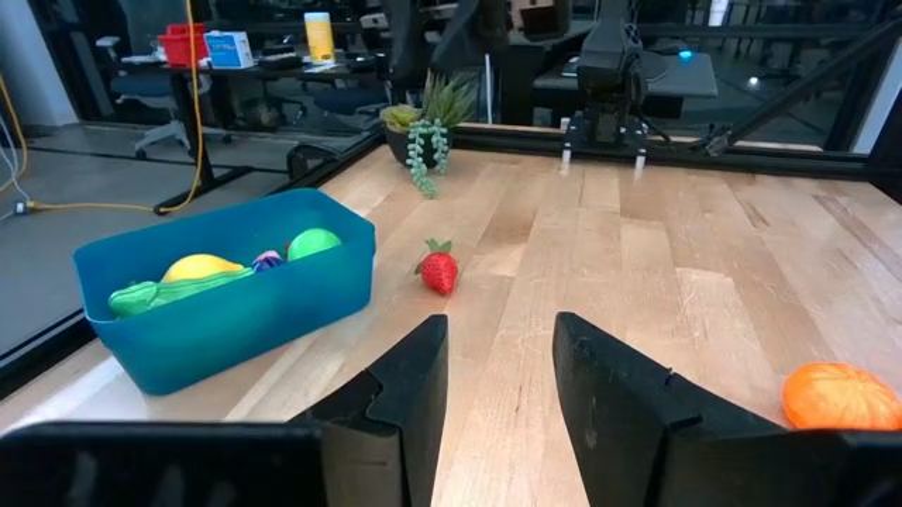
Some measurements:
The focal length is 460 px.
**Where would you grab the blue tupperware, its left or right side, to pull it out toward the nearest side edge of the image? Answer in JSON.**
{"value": "left"}

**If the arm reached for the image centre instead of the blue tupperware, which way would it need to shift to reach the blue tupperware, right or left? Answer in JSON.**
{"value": "left"}

